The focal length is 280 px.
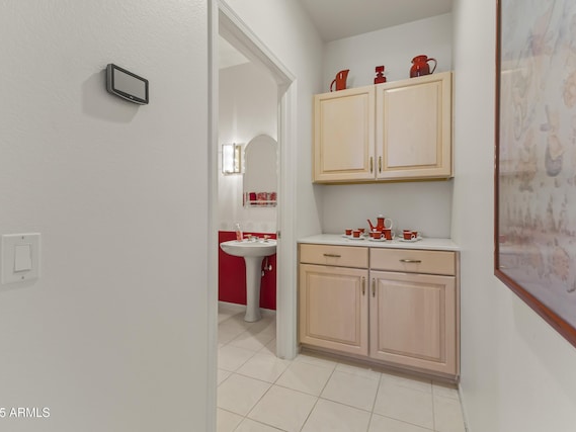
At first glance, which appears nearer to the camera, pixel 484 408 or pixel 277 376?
pixel 484 408

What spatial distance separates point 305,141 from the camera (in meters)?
2.40

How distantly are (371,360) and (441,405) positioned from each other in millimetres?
537

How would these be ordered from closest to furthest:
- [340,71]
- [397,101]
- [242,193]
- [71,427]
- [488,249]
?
[71,427]
[488,249]
[397,101]
[340,71]
[242,193]

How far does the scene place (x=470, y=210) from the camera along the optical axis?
1.34 meters

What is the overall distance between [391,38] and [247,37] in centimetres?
160

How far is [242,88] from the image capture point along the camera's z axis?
10.6 feet

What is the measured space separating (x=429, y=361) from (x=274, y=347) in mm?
1194

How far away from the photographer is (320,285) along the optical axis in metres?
2.19

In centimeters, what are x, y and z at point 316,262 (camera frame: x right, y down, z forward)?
(23, 36, 220)

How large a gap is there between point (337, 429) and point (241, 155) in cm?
264

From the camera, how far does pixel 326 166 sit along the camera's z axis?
247 centimetres

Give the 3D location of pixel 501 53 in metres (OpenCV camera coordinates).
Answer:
(0.59, -0.45, 0.75)

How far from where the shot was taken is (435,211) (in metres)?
2.35

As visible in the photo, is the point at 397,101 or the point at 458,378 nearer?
the point at 458,378

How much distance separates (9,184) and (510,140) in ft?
4.03

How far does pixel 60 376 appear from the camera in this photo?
791 millimetres

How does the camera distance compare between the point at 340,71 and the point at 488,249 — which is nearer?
the point at 488,249

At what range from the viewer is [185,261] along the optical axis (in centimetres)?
119

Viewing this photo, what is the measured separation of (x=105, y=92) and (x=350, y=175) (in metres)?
1.85

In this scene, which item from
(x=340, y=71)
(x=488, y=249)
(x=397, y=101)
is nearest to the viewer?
(x=488, y=249)

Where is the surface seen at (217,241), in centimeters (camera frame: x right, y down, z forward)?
(-34, 12, 138)

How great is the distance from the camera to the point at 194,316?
4.04 feet
